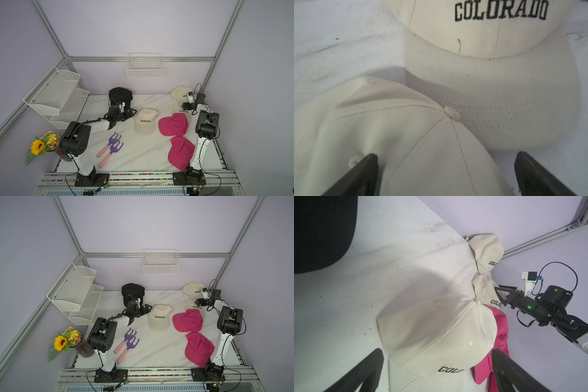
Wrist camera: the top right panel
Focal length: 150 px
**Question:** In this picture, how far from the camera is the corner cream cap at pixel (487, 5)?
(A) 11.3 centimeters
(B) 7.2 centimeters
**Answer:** A

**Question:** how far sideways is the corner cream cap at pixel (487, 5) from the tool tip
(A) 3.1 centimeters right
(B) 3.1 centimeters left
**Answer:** A

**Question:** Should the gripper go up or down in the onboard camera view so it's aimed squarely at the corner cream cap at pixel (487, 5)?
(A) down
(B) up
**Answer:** B

